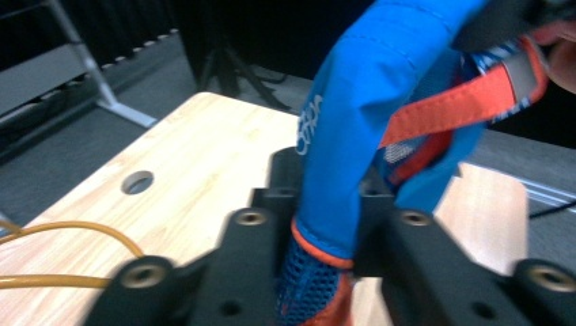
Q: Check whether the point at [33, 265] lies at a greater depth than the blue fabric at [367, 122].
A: yes
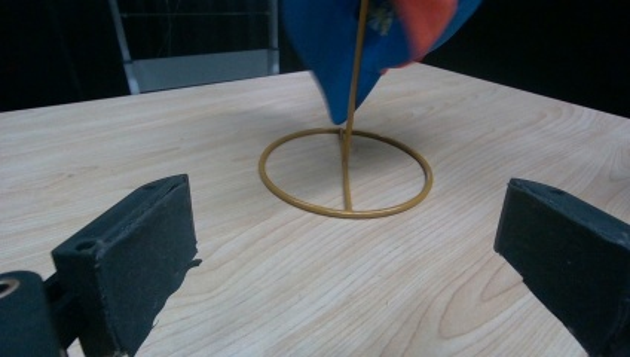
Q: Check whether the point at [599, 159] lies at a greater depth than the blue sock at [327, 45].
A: yes
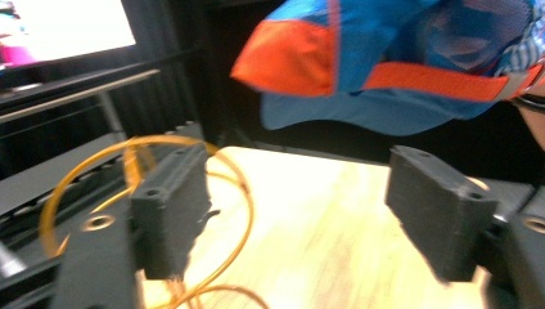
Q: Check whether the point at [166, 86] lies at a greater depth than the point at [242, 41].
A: yes
